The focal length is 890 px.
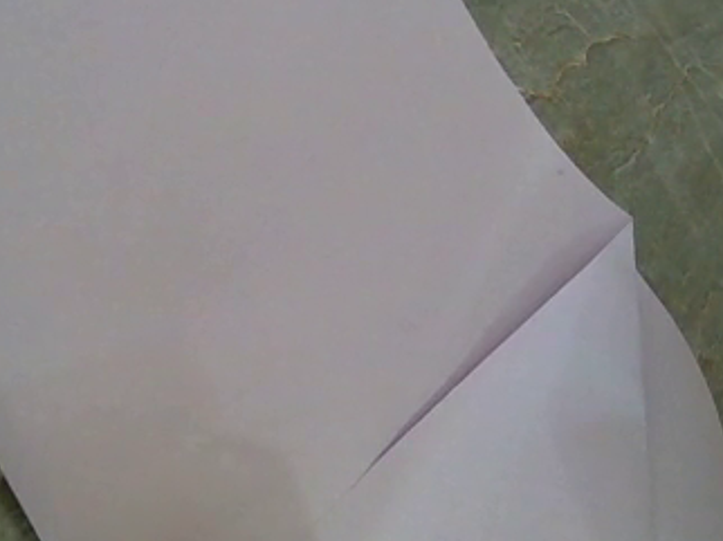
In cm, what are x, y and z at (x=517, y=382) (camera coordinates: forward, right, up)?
(12.5, 2.2, -1.6)

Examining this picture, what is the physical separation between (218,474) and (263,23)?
62mm

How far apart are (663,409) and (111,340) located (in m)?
0.09

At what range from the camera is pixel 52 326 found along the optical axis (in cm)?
9.1

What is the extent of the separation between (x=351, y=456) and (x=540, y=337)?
0.04 meters

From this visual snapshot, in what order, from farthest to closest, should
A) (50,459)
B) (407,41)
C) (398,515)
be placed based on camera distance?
(407,41) → (398,515) → (50,459)

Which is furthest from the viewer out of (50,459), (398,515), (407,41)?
(407,41)

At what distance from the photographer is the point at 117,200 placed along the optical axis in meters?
0.10

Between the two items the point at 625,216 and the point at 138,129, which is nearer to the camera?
the point at 138,129

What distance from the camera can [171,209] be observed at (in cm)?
10.3

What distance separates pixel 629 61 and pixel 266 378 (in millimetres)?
108

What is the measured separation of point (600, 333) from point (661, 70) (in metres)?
0.07

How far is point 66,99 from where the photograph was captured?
0.10 m

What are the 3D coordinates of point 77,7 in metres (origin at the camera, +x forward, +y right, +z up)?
(0.105, -0.034, 0.031)

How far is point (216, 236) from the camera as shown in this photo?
0.11 metres

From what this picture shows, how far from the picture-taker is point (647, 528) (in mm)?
131

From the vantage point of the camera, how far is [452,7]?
0.15 metres

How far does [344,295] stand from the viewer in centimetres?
11.4

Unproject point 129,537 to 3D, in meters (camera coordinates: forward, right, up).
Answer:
(0.089, -0.024, -0.028)

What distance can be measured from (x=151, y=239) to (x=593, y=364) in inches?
2.81

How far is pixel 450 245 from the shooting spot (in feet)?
0.42

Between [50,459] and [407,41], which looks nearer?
[50,459]

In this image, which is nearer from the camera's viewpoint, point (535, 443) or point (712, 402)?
point (535, 443)
